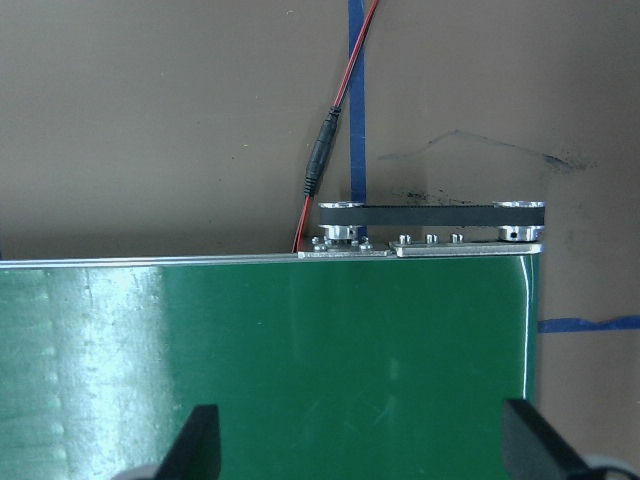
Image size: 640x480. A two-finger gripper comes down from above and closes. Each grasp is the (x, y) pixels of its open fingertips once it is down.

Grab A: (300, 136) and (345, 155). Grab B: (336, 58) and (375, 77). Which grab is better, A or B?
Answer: A

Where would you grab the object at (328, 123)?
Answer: [[298, 139], [345, 155]]

